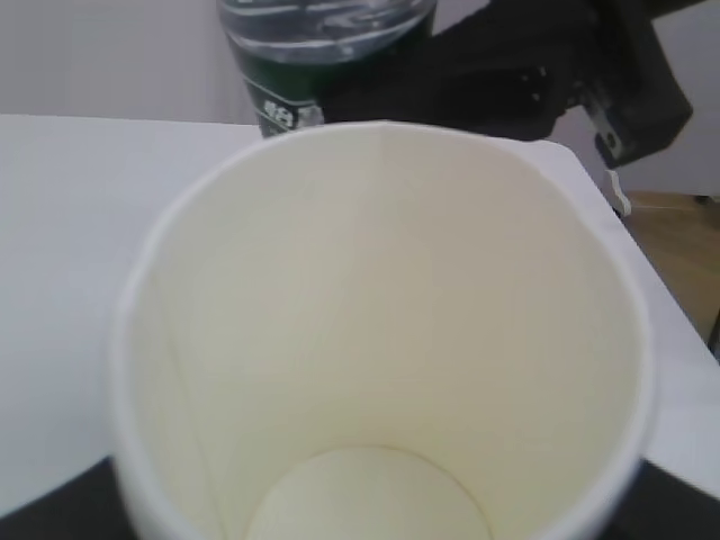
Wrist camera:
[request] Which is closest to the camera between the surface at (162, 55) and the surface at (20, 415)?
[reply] surface at (20, 415)
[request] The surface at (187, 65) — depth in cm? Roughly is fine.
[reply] 105
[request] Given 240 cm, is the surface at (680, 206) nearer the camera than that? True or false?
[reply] True
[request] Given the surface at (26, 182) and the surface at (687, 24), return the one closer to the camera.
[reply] surface at (26, 182)
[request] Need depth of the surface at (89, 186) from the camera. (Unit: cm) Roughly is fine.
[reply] 42
